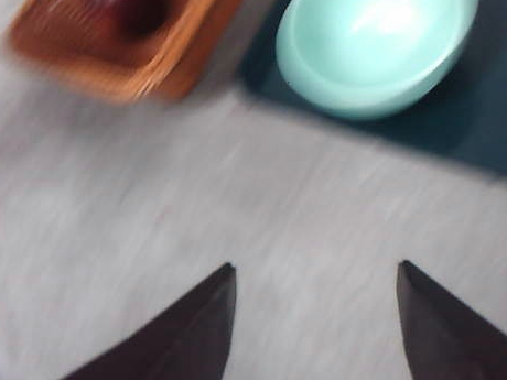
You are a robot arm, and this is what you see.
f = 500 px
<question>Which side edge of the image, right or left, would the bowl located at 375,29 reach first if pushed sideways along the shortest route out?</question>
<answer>Right.</answer>
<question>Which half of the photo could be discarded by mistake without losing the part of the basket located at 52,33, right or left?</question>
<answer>Right.</answer>
